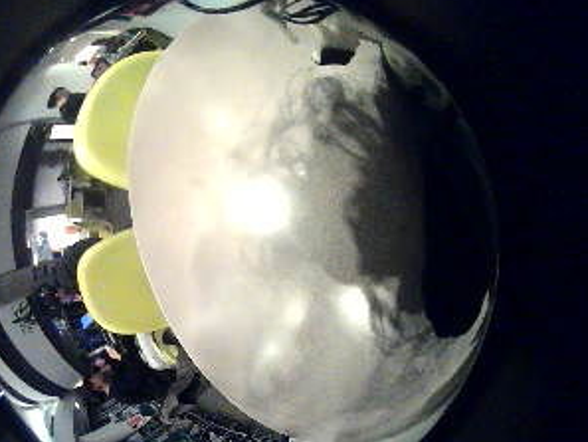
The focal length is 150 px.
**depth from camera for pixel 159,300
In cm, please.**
9.2 centimetres

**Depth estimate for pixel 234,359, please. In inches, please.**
3.2 inches

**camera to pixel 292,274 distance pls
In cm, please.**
7.5 centimetres

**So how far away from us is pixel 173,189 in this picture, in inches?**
3.4 inches

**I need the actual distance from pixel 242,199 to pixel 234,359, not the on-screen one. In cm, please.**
12.7 centimetres

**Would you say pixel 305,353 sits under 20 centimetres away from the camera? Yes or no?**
yes

